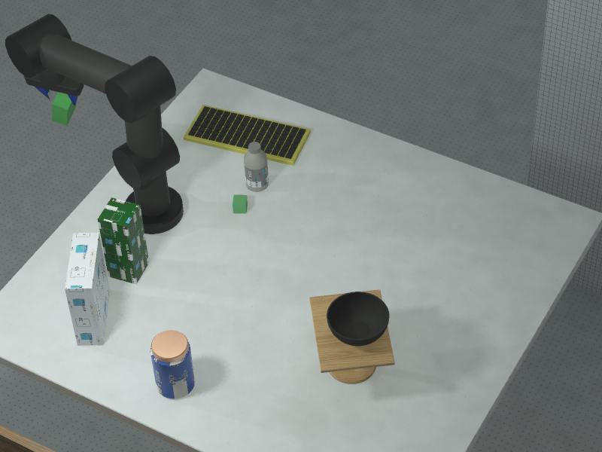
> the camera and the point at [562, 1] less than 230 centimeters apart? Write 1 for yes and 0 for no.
0
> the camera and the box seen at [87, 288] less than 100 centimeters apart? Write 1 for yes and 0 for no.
0
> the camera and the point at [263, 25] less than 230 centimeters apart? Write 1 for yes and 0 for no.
0
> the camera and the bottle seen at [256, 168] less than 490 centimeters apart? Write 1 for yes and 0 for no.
1
